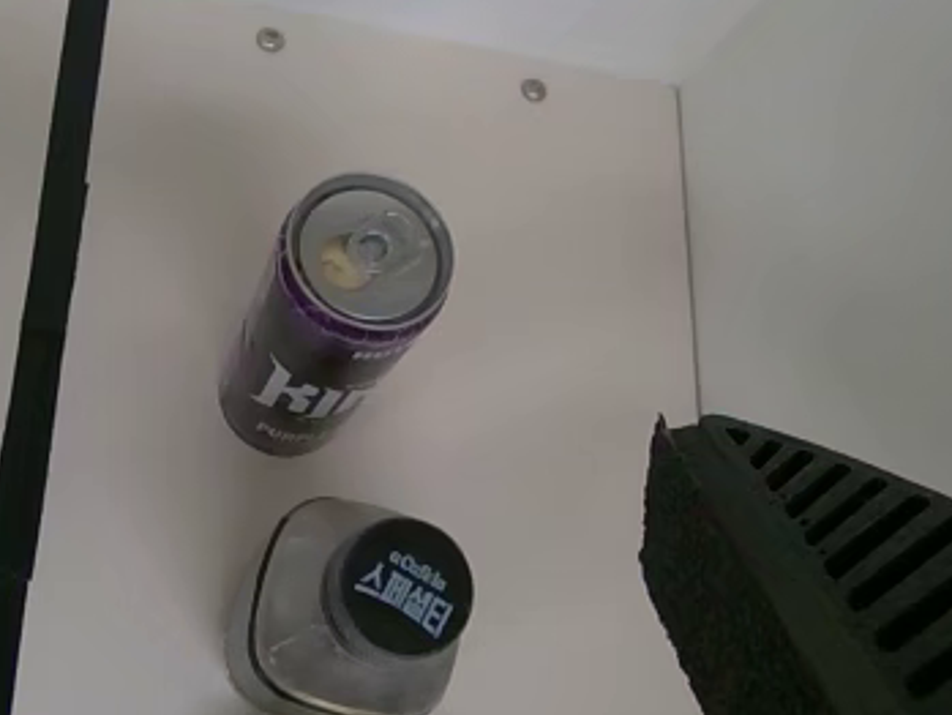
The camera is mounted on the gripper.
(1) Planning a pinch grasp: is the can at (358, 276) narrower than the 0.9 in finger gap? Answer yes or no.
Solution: No.
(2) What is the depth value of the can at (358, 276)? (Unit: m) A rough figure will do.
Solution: 0.34 m.
